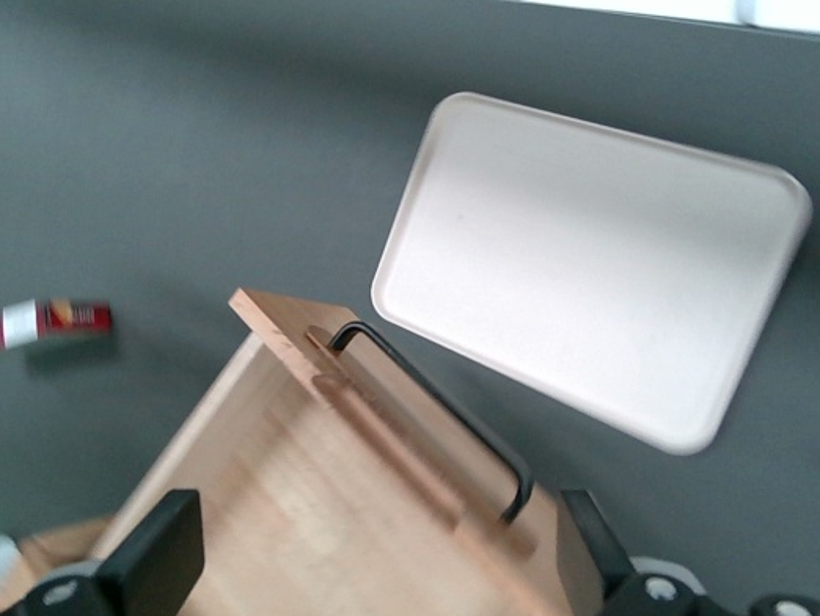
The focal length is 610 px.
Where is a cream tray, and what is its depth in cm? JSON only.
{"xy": [593, 263], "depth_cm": 60.5}
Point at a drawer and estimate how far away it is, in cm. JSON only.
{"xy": [311, 513], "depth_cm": 48.4}
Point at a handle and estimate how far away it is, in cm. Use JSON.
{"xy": [446, 401], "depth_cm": 42.4}
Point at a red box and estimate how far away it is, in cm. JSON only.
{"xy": [35, 324], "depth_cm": 76.1}
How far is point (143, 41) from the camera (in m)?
0.887
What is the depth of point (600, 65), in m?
0.615
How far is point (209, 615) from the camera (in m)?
0.519
